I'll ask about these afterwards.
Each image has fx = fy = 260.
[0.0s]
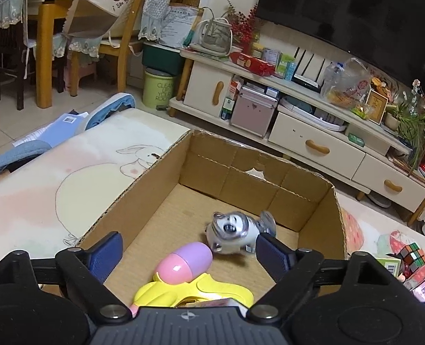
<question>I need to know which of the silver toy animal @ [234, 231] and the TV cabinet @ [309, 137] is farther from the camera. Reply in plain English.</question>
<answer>The TV cabinet is further away.</answer>
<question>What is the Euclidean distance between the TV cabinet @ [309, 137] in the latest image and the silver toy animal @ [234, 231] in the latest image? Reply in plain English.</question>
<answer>Around 110.2cm.</answer>
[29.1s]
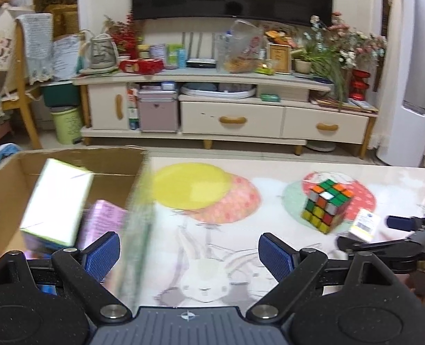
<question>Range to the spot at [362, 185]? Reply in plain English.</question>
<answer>Around 42.1cm.</answer>
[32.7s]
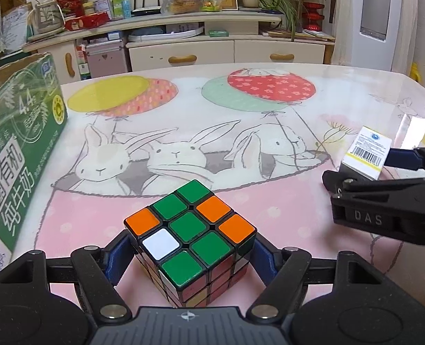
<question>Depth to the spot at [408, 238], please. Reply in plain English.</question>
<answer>Looks like 11.0cm.</answer>
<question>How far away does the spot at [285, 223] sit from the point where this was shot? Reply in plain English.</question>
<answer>Approximately 17.9cm.</answer>
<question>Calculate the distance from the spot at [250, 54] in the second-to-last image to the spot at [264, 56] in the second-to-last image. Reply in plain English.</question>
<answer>Close to 16.6cm.</answer>
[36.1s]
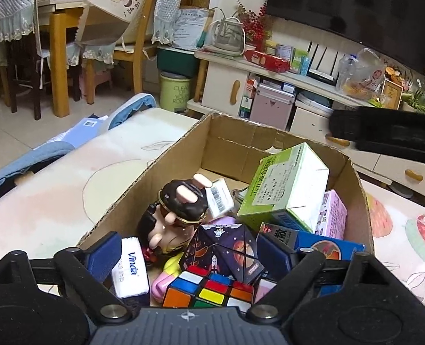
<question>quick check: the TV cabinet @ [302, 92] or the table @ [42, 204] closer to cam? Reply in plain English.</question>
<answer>The table.</answer>
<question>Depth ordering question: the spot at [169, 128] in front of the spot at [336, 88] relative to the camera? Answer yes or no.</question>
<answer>Yes</answer>
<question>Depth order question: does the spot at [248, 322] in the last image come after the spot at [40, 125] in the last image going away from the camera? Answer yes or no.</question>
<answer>No</answer>
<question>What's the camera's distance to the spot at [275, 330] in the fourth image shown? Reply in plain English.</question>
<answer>The spot at [275, 330] in the fourth image shown sits about 5.3cm away.</answer>
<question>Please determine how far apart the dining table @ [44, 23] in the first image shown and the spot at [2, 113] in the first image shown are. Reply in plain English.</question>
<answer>They're about 56.1cm apart.</answer>
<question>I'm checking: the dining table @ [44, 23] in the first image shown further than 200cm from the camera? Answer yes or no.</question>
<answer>No</answer>
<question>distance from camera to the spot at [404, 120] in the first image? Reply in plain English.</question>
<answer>I'd say 110.6cm.</answer>
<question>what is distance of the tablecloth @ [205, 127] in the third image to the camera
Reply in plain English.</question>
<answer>The tablecloth @ [205, 127] in the third image sits about 26.9cm away.</answer>
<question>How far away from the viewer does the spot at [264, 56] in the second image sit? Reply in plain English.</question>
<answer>The camera is 128.5cm from the spot at [264, 56] in the second image.</answer>
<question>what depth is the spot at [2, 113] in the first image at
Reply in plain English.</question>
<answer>It's 108.9cm away.</answer>
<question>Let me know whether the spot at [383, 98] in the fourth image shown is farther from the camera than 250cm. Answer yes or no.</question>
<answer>No</answer>
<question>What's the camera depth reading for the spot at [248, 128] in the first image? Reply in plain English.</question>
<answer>131.9cm from the camera.</answer>
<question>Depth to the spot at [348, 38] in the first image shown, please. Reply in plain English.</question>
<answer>Approximately 112.9cm.</answer>
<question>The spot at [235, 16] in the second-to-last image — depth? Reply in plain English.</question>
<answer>Its depth is about 111.0cm.</answer>
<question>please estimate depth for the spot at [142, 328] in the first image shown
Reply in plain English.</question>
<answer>Approximately 5.4cm.</answer>
